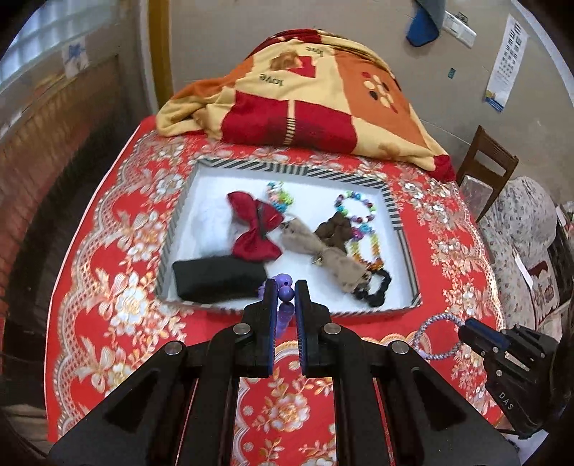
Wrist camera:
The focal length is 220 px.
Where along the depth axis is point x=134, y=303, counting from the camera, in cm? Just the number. 22.5
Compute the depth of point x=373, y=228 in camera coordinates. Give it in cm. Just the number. 34.5
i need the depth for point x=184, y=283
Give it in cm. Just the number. 21.5
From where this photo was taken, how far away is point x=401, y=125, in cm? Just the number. 46.9
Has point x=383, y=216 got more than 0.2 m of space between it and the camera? yes
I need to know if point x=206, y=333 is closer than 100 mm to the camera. no
